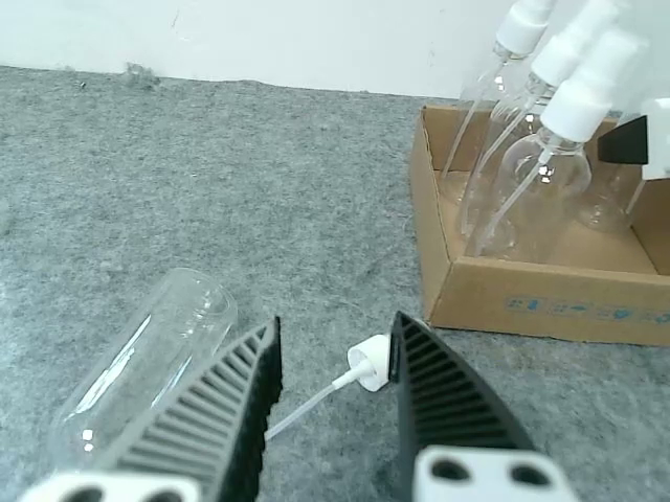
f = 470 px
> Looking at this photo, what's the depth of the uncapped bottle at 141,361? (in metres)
Its depth is about 0.220m.
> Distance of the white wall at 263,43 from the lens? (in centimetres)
43.8cm or so.
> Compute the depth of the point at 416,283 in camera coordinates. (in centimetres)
Looks like 29.2cm.
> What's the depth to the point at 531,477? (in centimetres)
About 7.1cm from the camera.
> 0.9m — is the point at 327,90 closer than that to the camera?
Yes
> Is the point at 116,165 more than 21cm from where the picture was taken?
Yes
